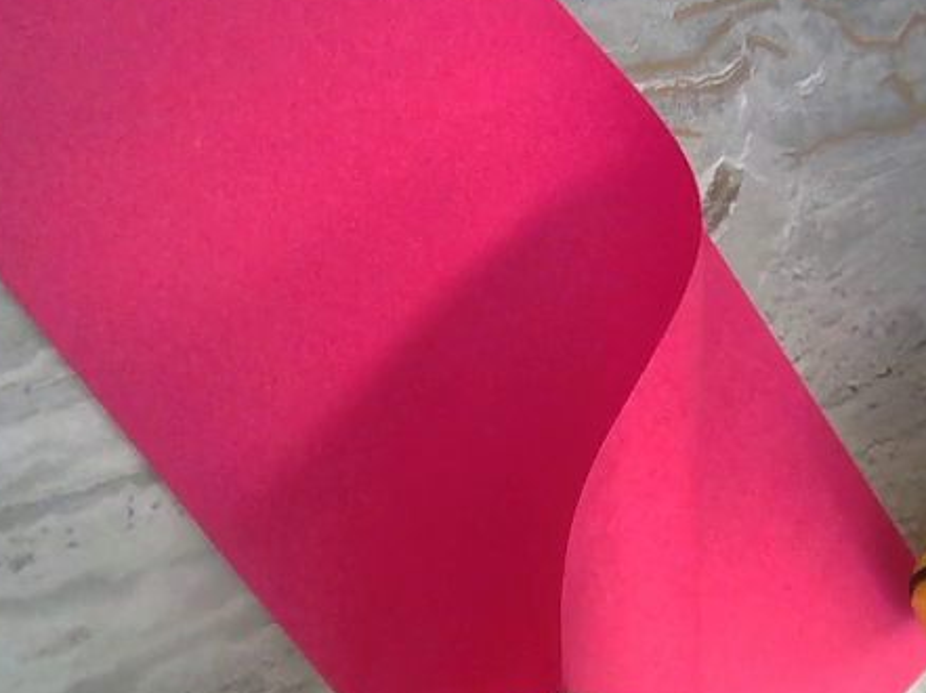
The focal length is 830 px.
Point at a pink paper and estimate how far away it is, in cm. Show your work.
Location: (351, 227)
Edges: (178, 495), (650, 110)
Size in pixels = √((650 − 178)² + (495 − 110)²) = 609 px
True size ≈ 9.8 cm
Depth = focal length × true size ÷ size in pixels = 830 × 9.8 ÷ 609 = 13.4 cm
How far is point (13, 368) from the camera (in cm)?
11.1
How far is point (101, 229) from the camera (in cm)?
11.4
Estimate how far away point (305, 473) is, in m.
0.122
